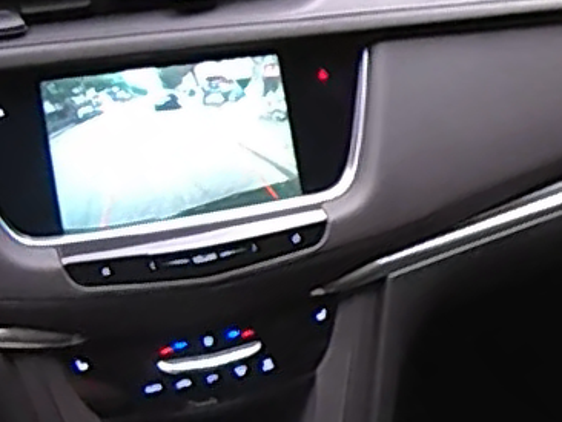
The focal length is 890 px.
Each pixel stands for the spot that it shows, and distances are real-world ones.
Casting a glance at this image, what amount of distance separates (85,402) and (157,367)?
0.176 ft

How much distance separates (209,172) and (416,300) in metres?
0.18

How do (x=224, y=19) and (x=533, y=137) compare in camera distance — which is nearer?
(x=224, y=19)

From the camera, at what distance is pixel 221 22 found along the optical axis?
0.62 m

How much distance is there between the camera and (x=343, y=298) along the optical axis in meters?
0.65

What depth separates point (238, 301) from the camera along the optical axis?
61.1cm

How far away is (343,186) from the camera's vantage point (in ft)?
2.10

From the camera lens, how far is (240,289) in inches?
23.89

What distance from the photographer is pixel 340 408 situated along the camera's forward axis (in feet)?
2.16

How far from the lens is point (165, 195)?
2.009ft

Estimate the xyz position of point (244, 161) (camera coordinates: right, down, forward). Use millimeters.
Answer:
(-26, -36, 635)

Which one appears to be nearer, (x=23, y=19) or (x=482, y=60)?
(x=23, y=19)

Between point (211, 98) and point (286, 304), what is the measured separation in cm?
15.7

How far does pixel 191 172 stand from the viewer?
62.0 cm

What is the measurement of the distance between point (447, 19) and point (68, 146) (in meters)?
0.31

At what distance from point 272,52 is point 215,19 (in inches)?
2.02

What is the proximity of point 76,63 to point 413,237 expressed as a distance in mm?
268

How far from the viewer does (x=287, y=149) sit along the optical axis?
647 mm

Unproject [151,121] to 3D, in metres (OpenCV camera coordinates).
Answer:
(-0.091, -0.063, 0.616)

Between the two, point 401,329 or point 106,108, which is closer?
point 106,108

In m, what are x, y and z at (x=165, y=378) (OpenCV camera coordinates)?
(-0.080, 0.115, 0.613)
